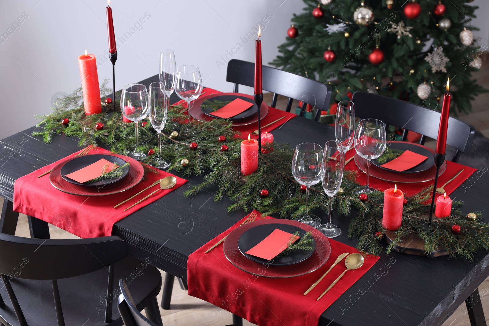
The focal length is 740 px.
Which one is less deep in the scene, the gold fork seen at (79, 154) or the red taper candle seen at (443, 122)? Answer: the red taper candle
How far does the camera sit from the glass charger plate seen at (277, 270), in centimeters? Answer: ~180.2 cm
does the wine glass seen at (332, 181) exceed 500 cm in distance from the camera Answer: no
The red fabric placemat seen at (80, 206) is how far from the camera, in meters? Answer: ~2.070 m
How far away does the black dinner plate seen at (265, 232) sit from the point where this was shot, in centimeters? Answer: ~191.7 cm
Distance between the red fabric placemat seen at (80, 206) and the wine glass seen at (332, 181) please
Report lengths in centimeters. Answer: ~70.6 cm
